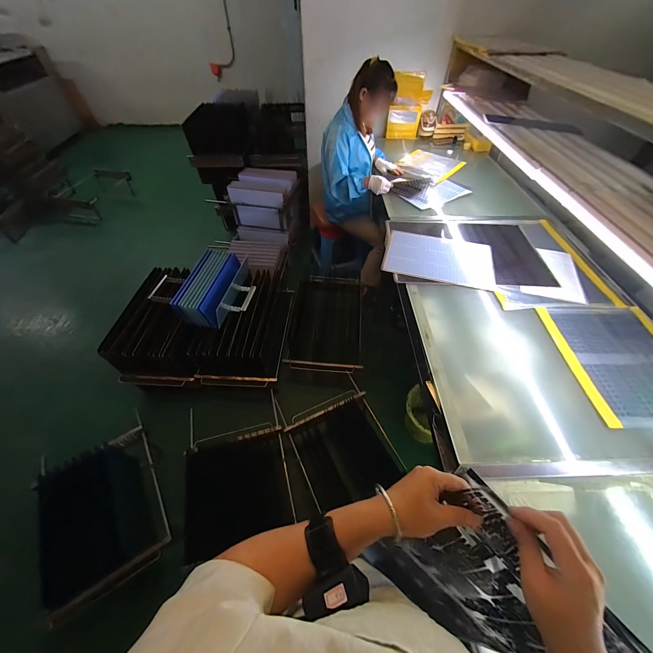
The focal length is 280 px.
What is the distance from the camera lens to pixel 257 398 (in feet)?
4.98

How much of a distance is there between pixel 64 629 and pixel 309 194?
2.66m

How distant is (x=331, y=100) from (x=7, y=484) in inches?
121.35

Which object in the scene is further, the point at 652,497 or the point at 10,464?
the point at 10,464

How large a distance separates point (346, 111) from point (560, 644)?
5.883ft

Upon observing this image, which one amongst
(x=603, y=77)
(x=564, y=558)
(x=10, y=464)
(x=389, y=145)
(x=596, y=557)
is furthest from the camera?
(x=389, y=145)

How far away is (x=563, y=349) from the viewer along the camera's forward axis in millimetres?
912

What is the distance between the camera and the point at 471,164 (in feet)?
6.19

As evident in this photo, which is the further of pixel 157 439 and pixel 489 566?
pixel 157 439

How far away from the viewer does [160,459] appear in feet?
4.45

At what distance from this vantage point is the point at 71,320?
187.0 centimetres

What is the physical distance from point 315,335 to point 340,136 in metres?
1.04

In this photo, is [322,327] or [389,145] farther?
[389,145]

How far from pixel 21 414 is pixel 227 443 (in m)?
1.52

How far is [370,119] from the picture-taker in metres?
1.51

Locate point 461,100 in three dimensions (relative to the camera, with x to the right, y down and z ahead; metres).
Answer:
(0.732, -1.221, 1.516)

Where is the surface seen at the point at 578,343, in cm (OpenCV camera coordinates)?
(82.4, 5.4, 91.6)

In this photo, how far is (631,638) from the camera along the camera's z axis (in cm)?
31.7

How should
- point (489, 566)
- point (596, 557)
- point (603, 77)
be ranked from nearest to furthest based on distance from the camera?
point (489, 566)
point (596, 557)
point (603, 77)

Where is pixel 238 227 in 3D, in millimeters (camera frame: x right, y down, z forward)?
(-693, -780, 2209)

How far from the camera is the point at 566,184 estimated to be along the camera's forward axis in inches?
36.26

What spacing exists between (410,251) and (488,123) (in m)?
0.70

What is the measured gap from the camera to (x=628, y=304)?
1011mm
